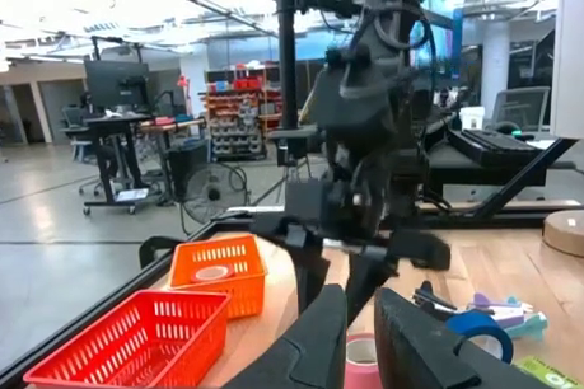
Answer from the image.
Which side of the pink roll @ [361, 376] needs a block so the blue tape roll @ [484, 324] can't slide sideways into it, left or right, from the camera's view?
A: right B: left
A

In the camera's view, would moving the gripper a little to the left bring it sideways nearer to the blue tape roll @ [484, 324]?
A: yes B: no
B

